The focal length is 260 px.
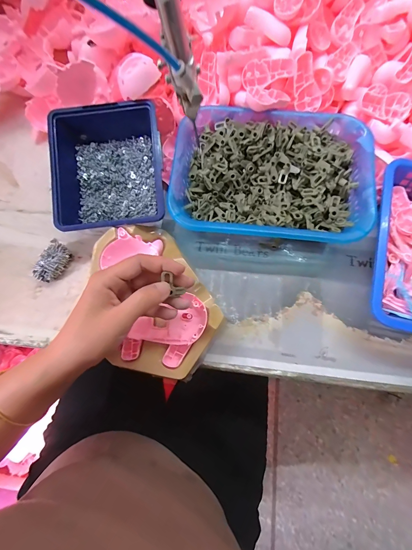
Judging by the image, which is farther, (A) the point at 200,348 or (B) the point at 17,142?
(B) the point at 17,142

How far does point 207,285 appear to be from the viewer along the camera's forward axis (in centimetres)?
36.7

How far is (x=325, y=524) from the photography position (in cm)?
87.2

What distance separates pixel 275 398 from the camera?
37.29 inches

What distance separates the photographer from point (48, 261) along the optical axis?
0.361 metres

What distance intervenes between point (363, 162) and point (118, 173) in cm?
33.8

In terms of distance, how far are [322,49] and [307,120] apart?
10.0cm

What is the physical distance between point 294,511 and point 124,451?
0.896 meters

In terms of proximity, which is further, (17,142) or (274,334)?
(17,142)

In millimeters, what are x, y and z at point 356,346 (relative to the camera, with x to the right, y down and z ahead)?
(195, 93, 341)

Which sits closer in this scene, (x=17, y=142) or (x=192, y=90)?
(x=192, y=90)

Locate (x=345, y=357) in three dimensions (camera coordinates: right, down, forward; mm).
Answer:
(179, 107, 339)

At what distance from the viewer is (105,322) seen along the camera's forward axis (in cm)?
22.7

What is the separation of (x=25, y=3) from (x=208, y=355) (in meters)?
0.567

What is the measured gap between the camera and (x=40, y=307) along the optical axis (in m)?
0.371

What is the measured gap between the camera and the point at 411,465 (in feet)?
2.981

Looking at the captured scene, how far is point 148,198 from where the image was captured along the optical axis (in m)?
0.379

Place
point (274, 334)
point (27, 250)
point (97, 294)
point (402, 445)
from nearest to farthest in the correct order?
1. point (97, 294)
2. point (274, 334)
3. point (27, 250)
4. point (402, 445)

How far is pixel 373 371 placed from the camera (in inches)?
13.10

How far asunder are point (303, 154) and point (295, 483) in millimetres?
1056

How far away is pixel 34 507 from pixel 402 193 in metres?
0.519

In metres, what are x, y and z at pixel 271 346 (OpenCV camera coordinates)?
(0.086, 0.094, 0.344)

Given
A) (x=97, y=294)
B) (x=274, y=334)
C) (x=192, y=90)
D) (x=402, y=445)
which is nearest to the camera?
(x=192, y=90)
